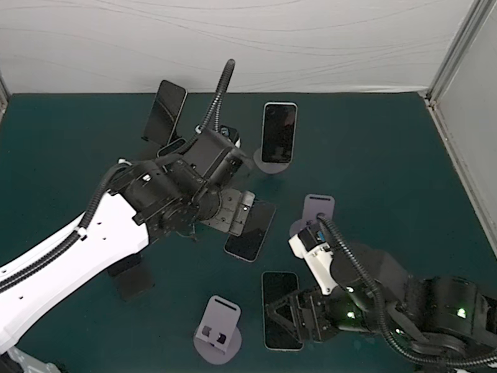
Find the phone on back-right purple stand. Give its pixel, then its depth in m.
(279, 140), 1.033 m
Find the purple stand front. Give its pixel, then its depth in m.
(218, 339), 0.784 m
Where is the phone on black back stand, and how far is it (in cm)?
(164, 105), 138.7 cm
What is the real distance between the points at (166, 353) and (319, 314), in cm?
34.4
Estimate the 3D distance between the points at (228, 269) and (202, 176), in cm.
45.6
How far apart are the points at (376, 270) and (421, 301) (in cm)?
8.7
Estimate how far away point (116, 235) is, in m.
0.50
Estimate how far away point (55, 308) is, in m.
0.47
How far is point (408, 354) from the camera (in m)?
0.50
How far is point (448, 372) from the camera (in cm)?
66.3
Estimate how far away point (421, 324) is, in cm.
52.1
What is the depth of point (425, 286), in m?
0.54
